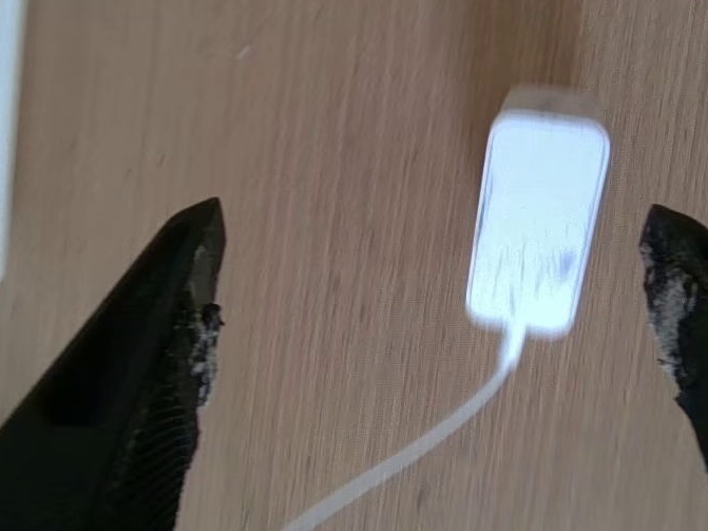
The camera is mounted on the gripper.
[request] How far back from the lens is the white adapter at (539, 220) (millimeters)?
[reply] Somewhere near 172mm.
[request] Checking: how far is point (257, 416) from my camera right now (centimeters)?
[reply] Approximately 25.0cm.
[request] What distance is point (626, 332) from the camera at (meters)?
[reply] The camera is 0.216m from point (626, 332).
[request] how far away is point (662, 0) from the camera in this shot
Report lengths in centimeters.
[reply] 20.8cm or so.
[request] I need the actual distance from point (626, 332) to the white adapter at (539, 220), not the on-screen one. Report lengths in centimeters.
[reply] roughly 6.7cm
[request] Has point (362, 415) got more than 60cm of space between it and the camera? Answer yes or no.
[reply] no
